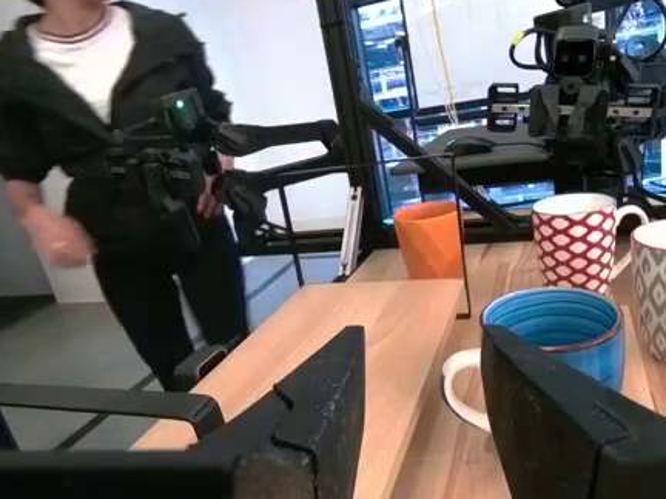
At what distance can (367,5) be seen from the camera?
3589 mm

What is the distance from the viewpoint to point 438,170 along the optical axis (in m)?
0.760

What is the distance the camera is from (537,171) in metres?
1.031

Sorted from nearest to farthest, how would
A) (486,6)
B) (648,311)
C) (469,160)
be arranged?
1. (648,311)
2. (469,160)
3. (486,6)

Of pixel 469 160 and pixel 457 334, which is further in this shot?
pixel 469 160

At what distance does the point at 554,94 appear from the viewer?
20.98 inches

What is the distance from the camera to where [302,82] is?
3337 mm

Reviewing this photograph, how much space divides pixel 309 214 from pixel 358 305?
443 millimetres

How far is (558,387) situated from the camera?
0.233 feet

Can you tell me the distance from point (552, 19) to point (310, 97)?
291.4 centimetres

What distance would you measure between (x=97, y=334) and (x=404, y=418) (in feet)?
10.235

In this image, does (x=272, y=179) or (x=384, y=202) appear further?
(x=272, y=179)

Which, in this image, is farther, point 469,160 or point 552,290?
point 469,160

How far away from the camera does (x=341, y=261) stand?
2.563 feet

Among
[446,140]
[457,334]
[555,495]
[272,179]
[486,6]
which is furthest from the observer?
[486,6]

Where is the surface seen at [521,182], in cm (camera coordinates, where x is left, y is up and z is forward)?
(-41.0, 14.6, 105.6)

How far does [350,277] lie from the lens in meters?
0.736

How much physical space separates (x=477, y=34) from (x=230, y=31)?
161.0 centimetres

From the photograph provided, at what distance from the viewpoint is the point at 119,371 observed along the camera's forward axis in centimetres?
251.9

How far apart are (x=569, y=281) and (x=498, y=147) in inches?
27.86

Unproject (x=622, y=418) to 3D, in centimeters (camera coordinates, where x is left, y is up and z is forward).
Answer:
(-3.8, -2.2, 6.1)

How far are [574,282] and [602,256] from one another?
0.127 ft

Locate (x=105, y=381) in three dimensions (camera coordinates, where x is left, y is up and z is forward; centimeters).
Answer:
(106.7, -62.4, 245.2)
